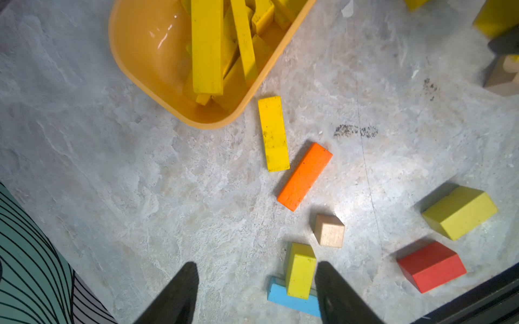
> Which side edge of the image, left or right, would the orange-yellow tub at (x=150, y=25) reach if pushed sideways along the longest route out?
right
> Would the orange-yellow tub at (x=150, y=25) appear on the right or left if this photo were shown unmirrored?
left
